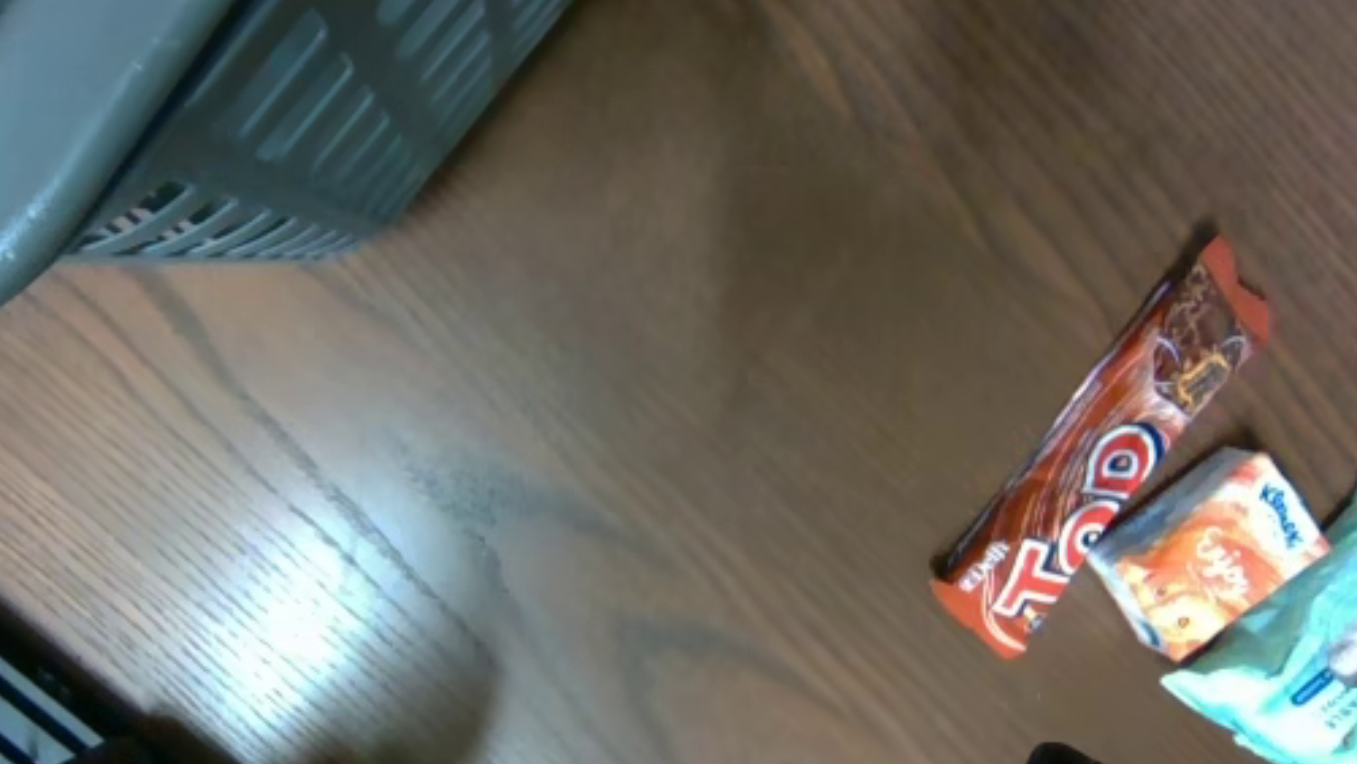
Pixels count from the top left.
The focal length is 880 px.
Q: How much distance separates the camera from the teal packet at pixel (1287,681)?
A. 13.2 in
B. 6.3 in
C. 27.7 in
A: A
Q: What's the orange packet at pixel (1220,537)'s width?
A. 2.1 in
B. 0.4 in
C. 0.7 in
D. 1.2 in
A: A
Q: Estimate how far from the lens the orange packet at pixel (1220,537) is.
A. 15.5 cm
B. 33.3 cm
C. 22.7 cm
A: B
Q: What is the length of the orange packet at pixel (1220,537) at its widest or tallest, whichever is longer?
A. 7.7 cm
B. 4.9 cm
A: A
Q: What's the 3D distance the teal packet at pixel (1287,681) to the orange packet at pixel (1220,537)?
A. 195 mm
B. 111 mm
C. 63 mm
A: C
